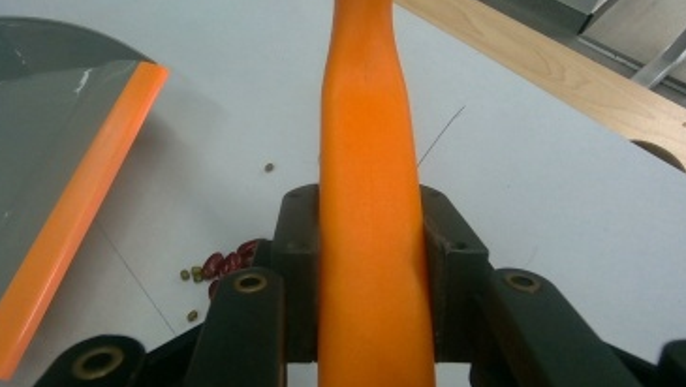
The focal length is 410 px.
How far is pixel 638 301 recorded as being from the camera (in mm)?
221

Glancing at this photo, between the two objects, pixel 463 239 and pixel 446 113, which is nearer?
pixel 463 239

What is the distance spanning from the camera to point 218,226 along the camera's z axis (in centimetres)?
22.5

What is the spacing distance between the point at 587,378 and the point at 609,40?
73.45 inches

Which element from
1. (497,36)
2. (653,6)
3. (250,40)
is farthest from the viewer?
(653,6)

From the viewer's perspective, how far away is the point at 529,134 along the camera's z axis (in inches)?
11.22

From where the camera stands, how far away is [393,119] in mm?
104

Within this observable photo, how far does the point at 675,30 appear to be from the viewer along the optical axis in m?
1.61

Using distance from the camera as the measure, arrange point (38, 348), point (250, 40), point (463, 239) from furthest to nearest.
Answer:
point (250, 40), point (38, 348), point (463, 239)

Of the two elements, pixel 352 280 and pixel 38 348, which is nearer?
pixel 352 280

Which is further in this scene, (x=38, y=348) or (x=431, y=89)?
(x=431, y=89)

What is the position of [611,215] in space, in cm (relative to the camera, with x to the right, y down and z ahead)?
(16.2, 1.3, 25.2)

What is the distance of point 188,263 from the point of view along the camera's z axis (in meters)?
0.21

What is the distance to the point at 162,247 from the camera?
21.5 centimetres

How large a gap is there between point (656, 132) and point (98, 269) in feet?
1.32

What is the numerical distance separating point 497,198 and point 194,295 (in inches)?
7.16

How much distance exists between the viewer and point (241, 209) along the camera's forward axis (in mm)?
232

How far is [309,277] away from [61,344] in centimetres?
17.4

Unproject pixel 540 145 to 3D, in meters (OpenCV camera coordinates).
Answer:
(0.132, -0.032, 0.280)

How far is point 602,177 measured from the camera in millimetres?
269

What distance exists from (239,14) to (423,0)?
185mm

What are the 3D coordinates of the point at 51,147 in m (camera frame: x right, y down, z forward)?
(-0.168, -0.027, 0.227)

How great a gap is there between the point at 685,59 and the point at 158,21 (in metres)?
1.86
